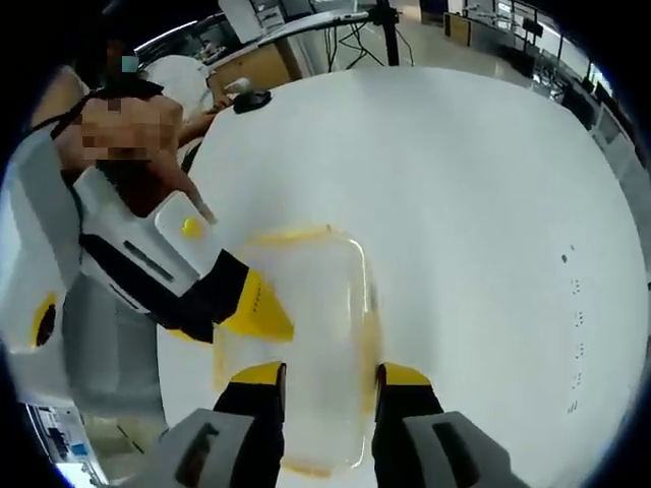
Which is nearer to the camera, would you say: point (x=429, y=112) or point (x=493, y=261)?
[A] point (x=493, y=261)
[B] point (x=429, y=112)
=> A
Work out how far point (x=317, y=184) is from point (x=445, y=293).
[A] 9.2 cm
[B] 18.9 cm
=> B
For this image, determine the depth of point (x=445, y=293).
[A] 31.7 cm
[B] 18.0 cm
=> B
